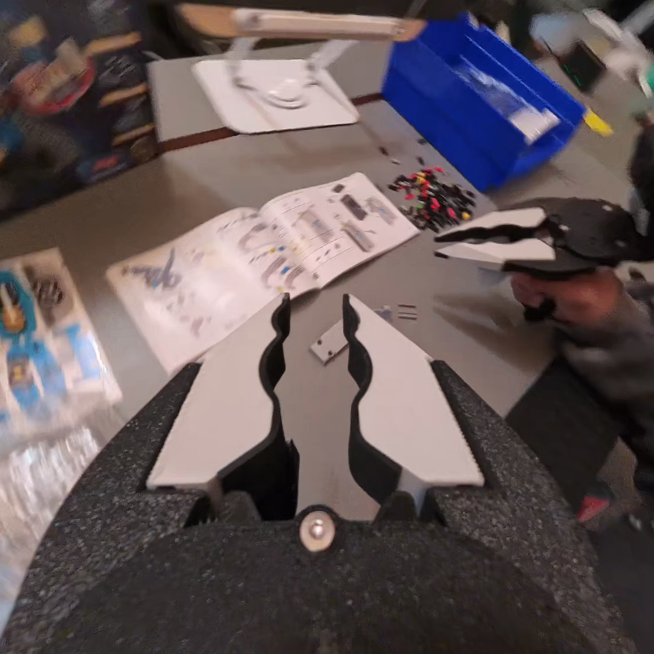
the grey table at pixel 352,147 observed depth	0.494 meters
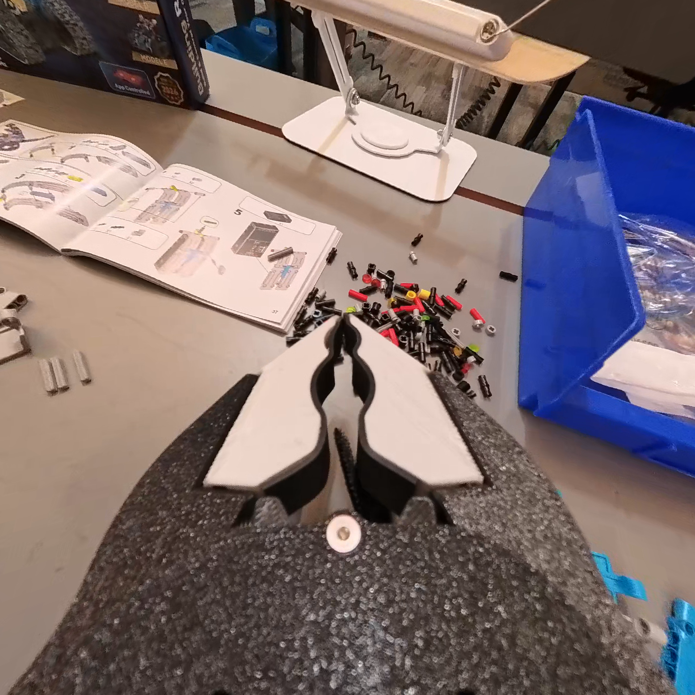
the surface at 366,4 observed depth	0.220 meters
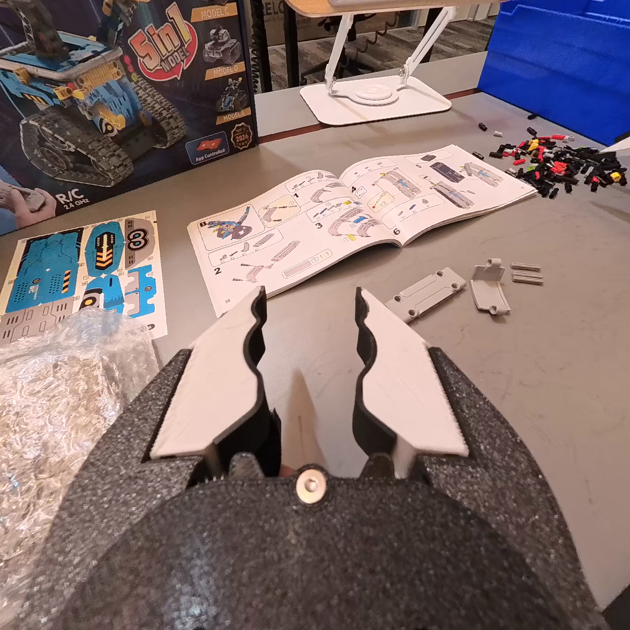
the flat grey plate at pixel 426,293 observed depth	0.215 meters
